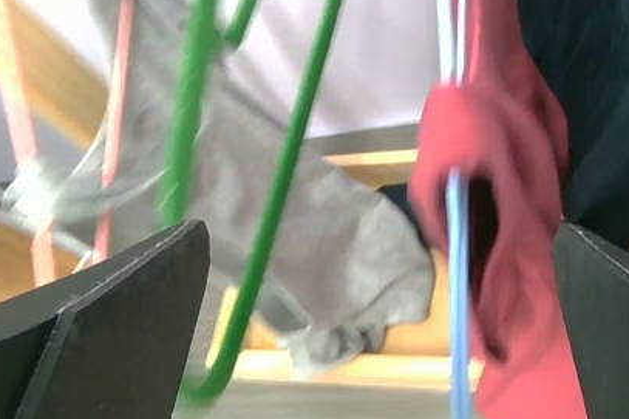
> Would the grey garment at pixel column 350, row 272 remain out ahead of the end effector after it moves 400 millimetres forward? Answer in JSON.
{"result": false}
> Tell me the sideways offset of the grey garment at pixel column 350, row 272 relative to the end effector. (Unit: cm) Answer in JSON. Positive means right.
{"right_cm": -3.4}
